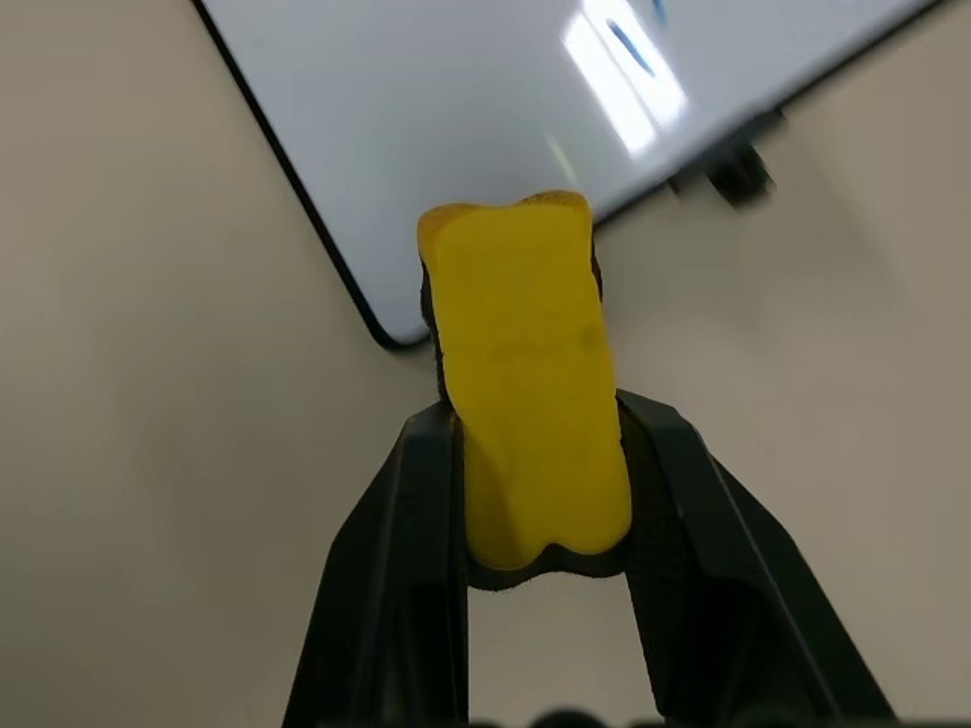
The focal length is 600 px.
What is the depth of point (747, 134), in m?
0.163
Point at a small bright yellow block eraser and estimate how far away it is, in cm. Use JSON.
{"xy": [527, 363], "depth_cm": 8.8}
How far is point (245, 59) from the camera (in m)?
0.206
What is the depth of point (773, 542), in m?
0.065
